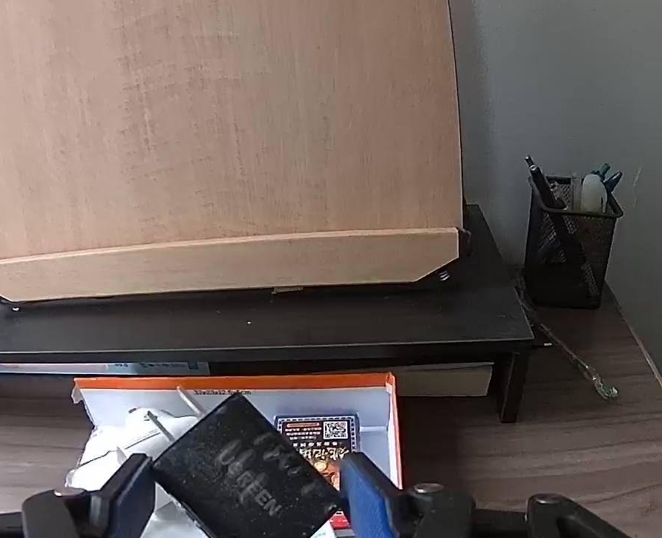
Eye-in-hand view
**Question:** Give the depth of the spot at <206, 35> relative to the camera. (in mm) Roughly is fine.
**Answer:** The camera is 348mm from the spot at <206, 35>.

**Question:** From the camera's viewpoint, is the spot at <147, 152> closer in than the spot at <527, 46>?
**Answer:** Yes.

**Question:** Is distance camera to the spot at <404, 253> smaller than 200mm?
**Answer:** No.

